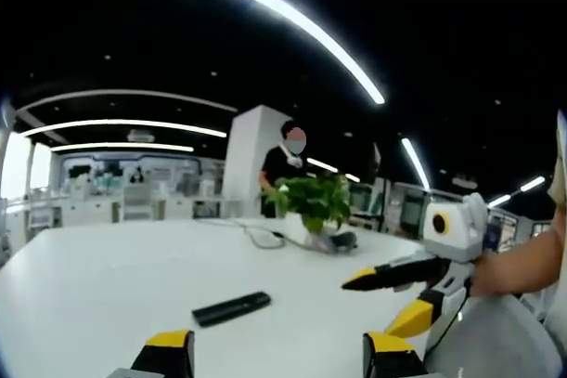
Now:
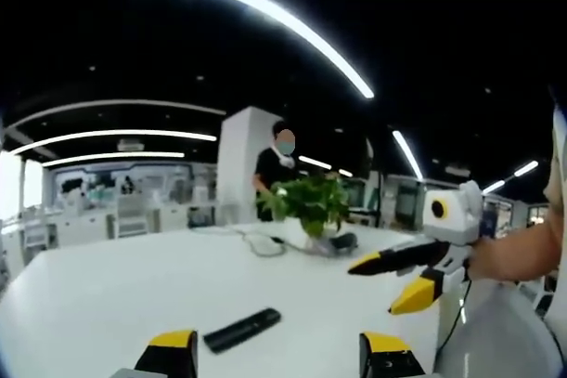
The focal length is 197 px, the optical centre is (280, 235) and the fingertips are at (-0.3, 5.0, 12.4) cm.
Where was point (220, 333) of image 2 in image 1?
[209, 310]
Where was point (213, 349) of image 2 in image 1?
[202, 323]
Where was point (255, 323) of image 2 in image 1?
[245, 303]
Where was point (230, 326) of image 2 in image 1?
[220, 304]
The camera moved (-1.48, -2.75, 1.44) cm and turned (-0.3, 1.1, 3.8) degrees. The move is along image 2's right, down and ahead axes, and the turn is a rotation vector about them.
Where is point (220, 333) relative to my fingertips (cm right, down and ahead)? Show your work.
Same point in image 1: (209, 310)
Lens distortion: too large to triangulate
Depth by eye ≈ 27.4 cm
Right of the camera ≈ -9.6 cm
Down from the camera ≈ 15.6 cm
Offset = (right, down, depth) - fingertips = (-9.6, 15.6, 27.4) - (-0.3, 5.0, 12.4) = (-9.3, 10.6, 15.0) cm
Is that point where the fingertips would close? no
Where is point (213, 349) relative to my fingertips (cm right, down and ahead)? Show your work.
Same point in image 1: (202, 323)
Lens distortion: too large to triangulate
Depth by eye ≈ 24.2 cm
Right of the camera ≈ -9.8 cm
Down from the camera ≈ 16.7 cm
Offset = (right, down, depth) - fingertips = (-9.8, 16.7, 24.2) - (-0.3, 5.0, 12.4) = (-9.5, 11.7, 11.8) cm
Is that point where the fingertips would close? no
